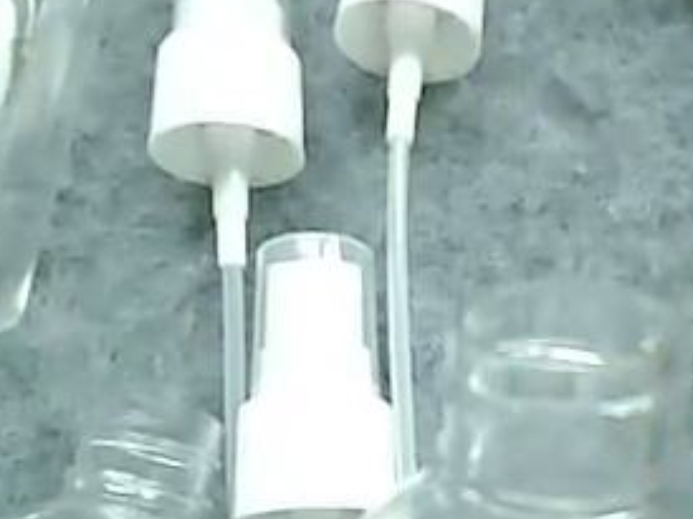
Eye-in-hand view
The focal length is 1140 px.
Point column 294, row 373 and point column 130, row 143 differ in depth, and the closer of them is point column 294, row 373.
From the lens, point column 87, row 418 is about 18.1 cm away.
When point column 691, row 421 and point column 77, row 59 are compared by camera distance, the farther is point column 77, row 59.
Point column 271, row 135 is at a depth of 17.6 cm.
